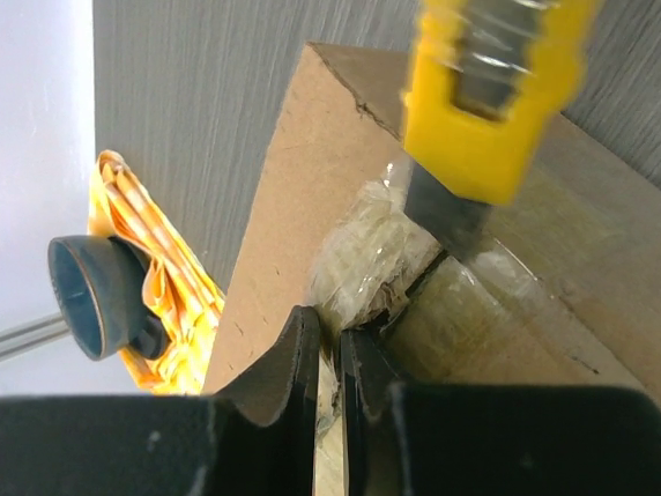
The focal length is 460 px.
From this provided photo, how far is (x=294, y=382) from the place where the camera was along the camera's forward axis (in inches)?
3.30

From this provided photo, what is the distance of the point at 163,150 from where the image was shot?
42.5 cm

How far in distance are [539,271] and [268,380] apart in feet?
0.197

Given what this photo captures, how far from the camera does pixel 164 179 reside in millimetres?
439

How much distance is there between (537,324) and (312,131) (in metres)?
0.085

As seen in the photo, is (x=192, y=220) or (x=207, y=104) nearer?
(x=207, y=104)

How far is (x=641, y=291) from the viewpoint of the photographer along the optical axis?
107 mm

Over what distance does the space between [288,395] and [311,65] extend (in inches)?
3.89

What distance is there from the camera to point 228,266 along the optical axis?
0.403m

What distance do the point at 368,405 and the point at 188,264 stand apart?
1.301 ft

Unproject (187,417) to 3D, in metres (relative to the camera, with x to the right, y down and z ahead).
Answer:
(-0.010, 0.012, 0.033)

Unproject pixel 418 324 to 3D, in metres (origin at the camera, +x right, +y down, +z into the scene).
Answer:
(0.023, 0.020, 0.116)

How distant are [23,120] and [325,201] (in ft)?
1.626

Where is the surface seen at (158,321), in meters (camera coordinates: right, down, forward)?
(-0.181, 0.078, 0.480)

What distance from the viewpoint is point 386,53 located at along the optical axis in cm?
14.6

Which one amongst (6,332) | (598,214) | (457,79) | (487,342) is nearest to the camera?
(457,79)

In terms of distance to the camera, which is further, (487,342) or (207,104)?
(207,104)

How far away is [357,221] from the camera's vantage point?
0.123 m

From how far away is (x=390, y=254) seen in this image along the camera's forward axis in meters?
0.113

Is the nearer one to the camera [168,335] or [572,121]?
[572,121]

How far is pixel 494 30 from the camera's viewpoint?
0.199ft

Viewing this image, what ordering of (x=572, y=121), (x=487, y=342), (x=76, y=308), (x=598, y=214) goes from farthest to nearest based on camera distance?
(x=76, y=308) > (x=572, y=121) > (x=598, y=214) > (x=487, y=342)

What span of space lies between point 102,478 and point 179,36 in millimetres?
388
